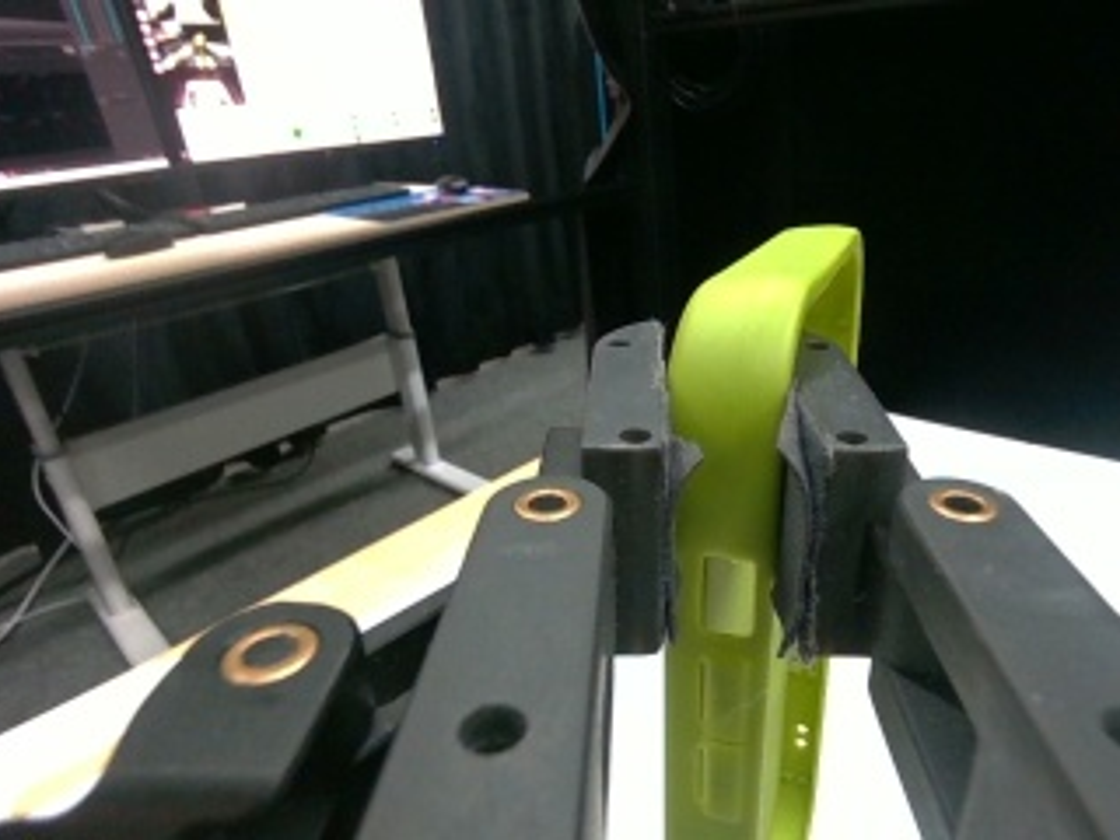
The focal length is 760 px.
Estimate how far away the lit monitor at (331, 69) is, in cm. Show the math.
True size ~ 55.1 cm
Edge pixels: (162, 82), (427, 62)
Size in pixels = sqrt((427 - 162)**2 + (82 - 62)**2) = 266 px
Distance = focal length * true size / size in pixels = 760 * 55.1 / 266 = 157.4 cm
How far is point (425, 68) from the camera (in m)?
1.757
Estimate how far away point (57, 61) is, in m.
1.297
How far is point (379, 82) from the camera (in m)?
1.692
